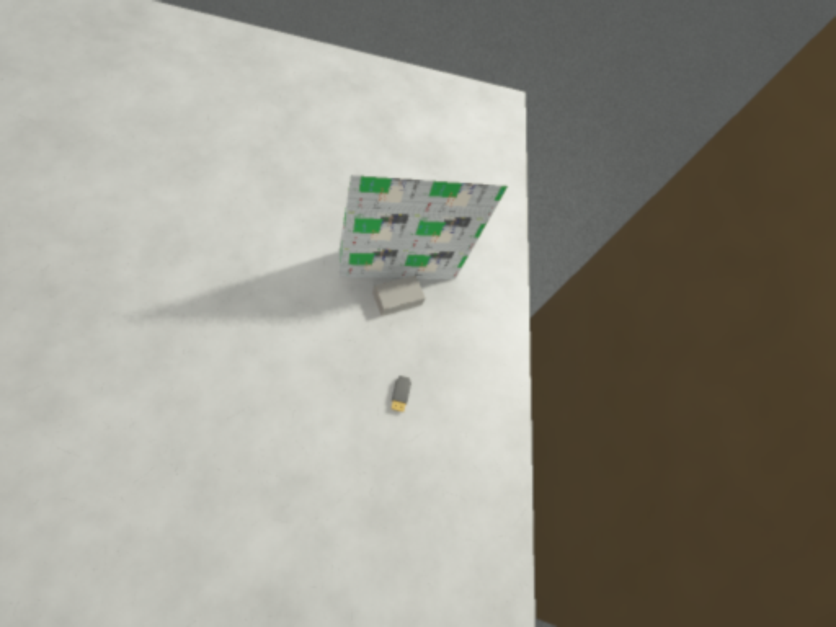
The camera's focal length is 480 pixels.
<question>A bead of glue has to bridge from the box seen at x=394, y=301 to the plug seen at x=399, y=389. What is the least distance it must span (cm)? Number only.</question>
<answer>7</answer>
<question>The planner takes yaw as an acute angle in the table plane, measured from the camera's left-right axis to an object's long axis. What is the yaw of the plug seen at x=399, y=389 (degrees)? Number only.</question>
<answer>79</answer>
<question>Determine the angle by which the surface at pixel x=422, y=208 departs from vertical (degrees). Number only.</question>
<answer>0</answer>
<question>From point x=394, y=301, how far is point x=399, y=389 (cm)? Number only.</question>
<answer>10</answer>
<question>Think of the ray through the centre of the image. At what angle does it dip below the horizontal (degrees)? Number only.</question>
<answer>63</answer>
